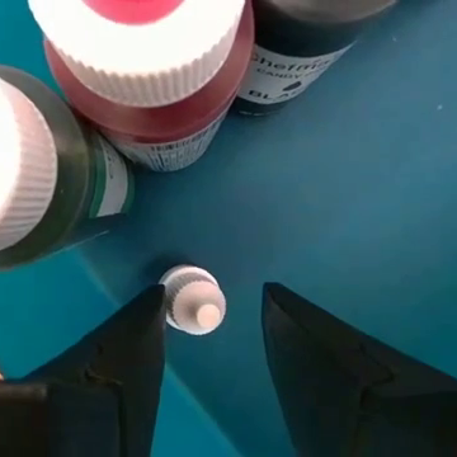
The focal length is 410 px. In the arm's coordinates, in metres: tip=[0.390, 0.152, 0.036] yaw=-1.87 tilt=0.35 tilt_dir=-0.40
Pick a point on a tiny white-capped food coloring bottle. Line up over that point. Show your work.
Tiny white-capped food coloring bottle: pixel (192, 305)
Going straight down, the gripper lands at: (215, 301)
Error right in the image ~ -0.006 m
Error up in the image ~ -0.002 m
Image right, in the arm's axes = (cos(yaw), sin(yaw)) = (cos(-1.87), sin(-1.87)) = (-0.295, -0.956)
Image up, in the arm's axes = (-sin(yaw), cos(yaw)) = (0.956, -0.295)
Move = error right * image right + error up * image up = -0.006 * (-0.295, -0.956) + (-0.002) * (0.956, -0.295) = (0.000, 0.006) m
New position = tip + move = (0.390, 0.152) + (0.000, 0.006) = (0.390, 0.158) m
Length of the move = sqrt(0.000**2 + 0.006**2) = 0.006 m
Lined up to begin with (within 0.02 m)? 0.006 < 0.02, so yes
